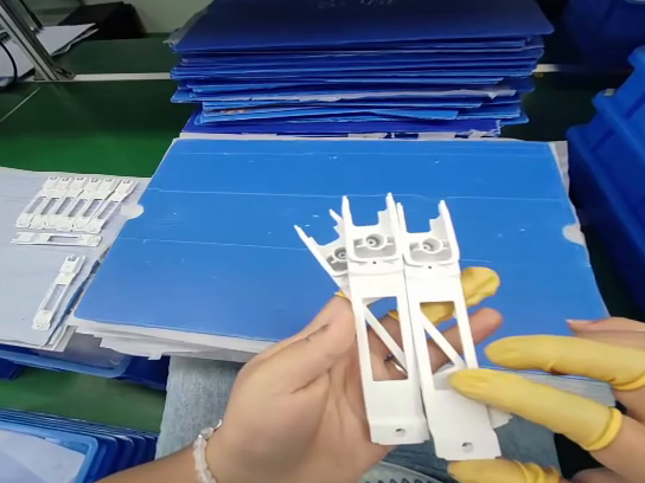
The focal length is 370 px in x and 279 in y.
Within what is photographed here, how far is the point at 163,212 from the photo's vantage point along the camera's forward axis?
43.2 centimetres

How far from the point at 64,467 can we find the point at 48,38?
1551 mm

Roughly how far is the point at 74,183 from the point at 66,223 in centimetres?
10.9

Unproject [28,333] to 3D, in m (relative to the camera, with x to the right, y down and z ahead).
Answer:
(-0.387, 0.160, 0.424)

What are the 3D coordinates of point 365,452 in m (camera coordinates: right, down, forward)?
(0.017, 0.123, 0.160)

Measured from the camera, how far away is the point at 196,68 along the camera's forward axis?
55.8 centimetres

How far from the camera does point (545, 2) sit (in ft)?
3.678

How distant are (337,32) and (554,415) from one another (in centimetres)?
62.6

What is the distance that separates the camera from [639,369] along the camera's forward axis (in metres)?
0.136

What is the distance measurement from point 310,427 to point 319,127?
1.862 ft

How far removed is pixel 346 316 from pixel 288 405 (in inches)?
2.14

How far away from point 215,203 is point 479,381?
0.373 m

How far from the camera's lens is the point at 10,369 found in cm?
108.1

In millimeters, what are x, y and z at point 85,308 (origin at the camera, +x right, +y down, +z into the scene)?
(-250, 93, 351)

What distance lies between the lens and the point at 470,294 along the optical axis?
18.2 cm

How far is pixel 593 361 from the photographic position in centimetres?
14.2

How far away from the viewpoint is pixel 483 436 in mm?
156

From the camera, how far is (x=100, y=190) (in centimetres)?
57.2
